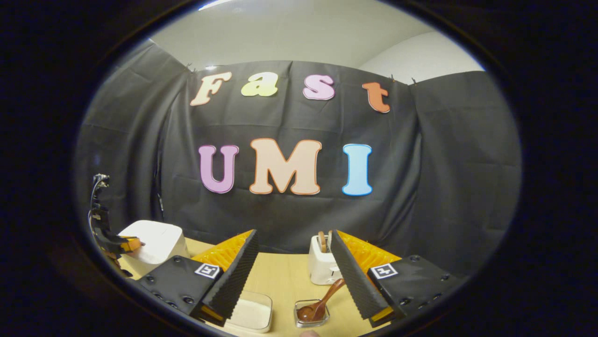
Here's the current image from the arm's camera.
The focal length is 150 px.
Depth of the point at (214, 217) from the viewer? 0.746m
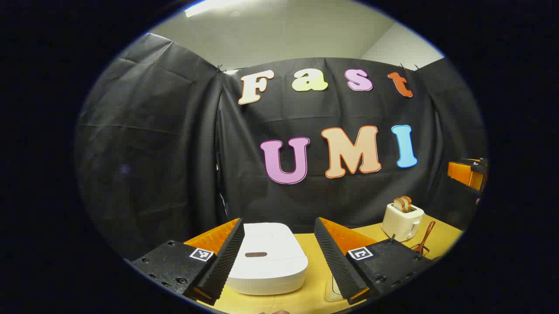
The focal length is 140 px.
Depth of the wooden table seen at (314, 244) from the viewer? 0.533m
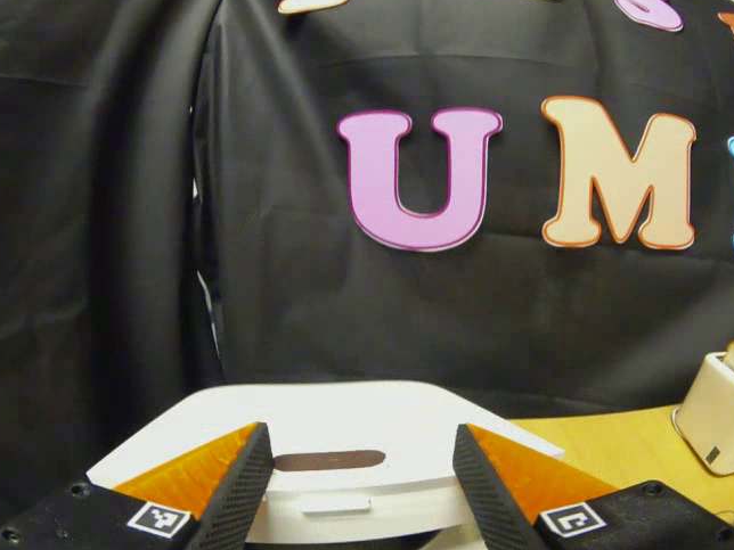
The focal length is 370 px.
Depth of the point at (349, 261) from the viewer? 0.682m
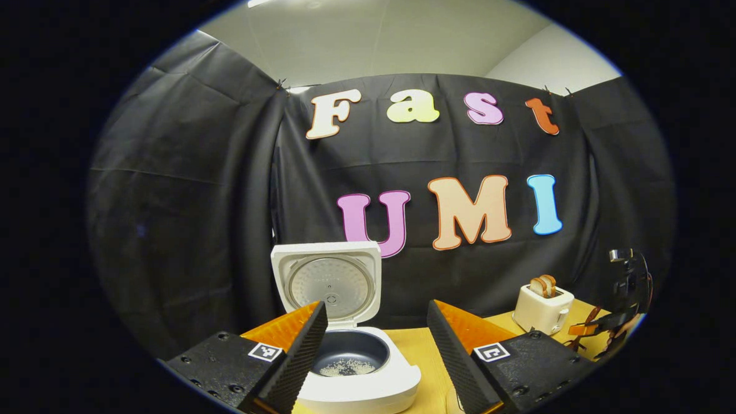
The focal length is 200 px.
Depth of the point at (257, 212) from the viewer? 0.715m
